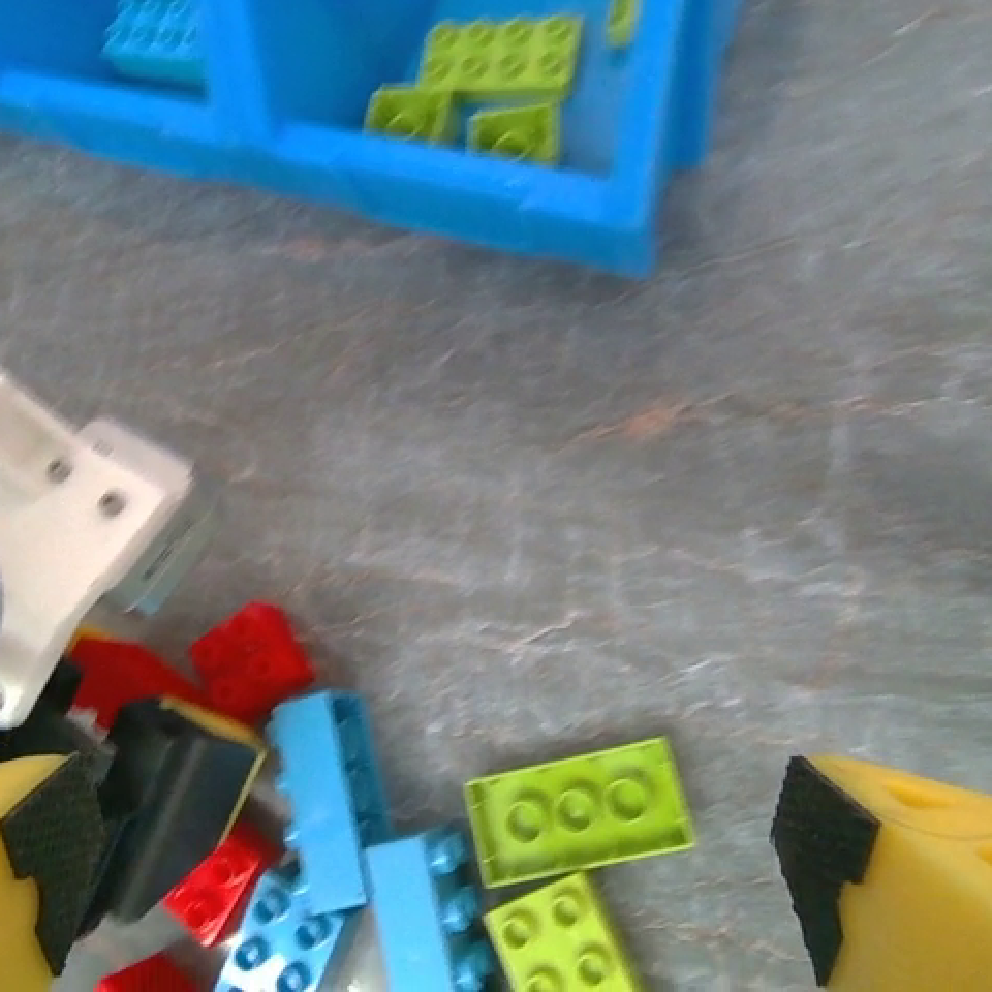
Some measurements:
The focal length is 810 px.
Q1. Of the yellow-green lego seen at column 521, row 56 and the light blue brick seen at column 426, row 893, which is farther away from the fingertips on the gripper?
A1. The yellow-green lego.

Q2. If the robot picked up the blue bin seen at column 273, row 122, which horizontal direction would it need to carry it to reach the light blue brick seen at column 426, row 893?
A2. Right.

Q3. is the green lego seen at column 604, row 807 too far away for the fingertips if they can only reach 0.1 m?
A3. Yes.

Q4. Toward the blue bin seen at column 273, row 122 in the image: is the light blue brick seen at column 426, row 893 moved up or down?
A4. Up.

